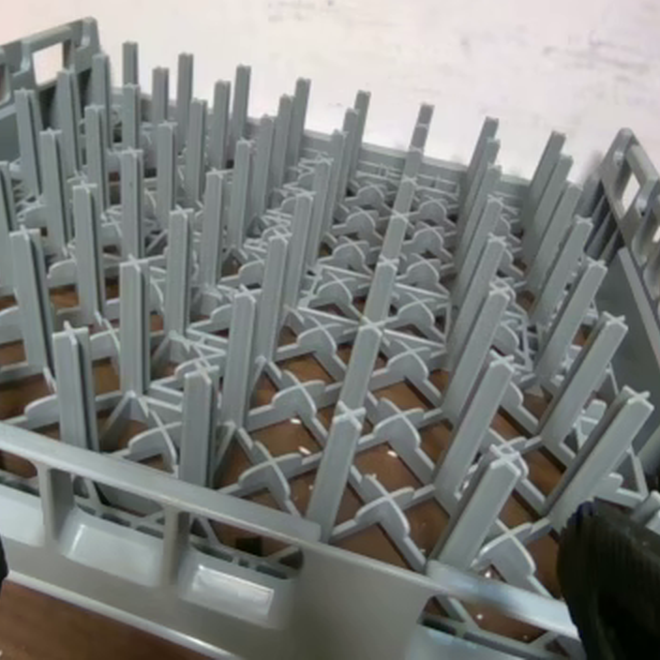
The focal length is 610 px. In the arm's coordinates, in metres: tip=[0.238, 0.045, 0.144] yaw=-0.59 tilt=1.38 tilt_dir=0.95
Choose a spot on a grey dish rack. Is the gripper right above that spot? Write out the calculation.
Grey dish rack: pixel (357, 349)
Where the gripper would land: below the picture
Gap right in the picture ~ 0.052 m
Gap up in the picture ~ 0.163 m
Picture right, in the arm's axes = (cos(yaw), sin(yaw)) = (cos(-0.59), sin(-0.59)) = (0.831, -0.556)
Picture up, in the arm's axes = (-sin(yaw), cos(yaw)) = (0.556, 0.831)
Move = gap right * picture right + gap up * picture up = 0.052 * (0.831, -0.556) + 0.163 * (0.556, 0.831) = (0.134, 0.107) m
New position = tip + move = (0.238, 0.045) + (0.134, 0.107) = (0.372, 0.152) m
Distance to move = sqrt(0.134**2 + 0.107**2) = 0.171 m
Lined up (within 0.02 m)? 0.171 >= 0.02, so no
